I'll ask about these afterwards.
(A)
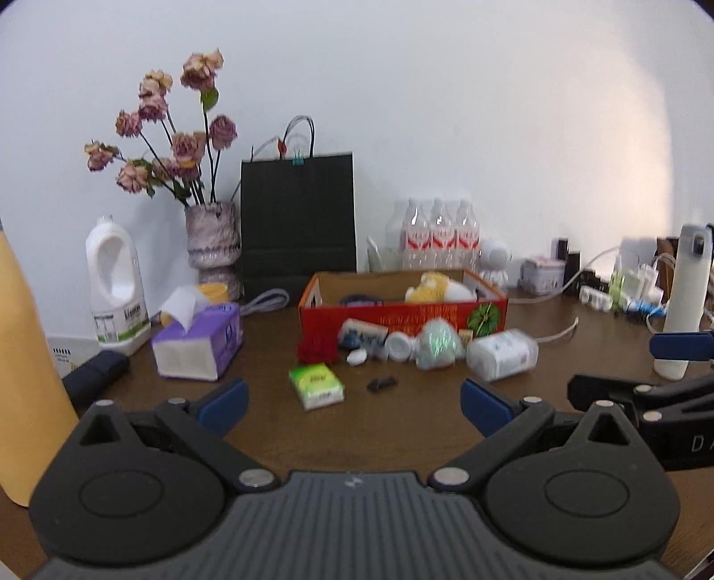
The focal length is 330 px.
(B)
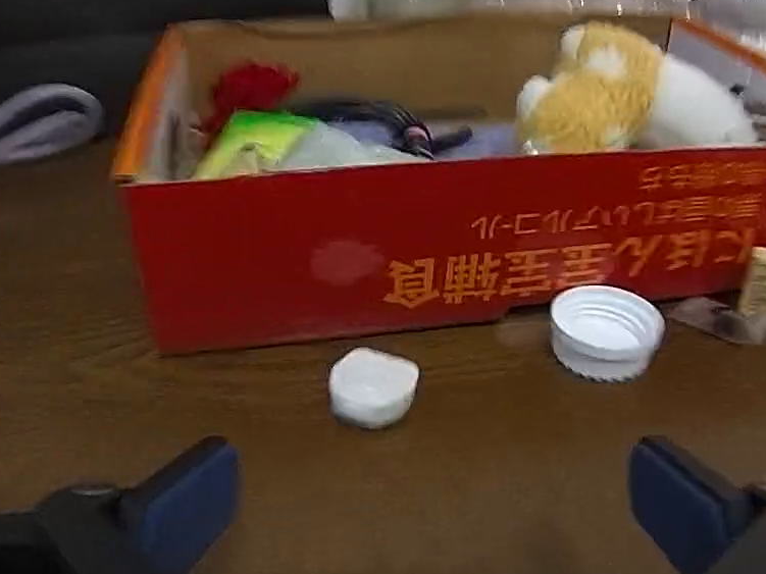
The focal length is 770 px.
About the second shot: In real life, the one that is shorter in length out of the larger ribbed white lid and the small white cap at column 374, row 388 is the small white cap.
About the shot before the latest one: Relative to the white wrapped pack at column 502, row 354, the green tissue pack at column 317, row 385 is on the left in the image.
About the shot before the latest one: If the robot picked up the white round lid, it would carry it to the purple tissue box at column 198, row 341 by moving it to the left in the frame.
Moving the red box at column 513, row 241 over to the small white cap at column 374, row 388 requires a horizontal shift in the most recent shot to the left.
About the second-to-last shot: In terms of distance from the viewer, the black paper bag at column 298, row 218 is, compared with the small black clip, farther.
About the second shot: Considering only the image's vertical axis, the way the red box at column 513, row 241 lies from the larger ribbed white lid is up.
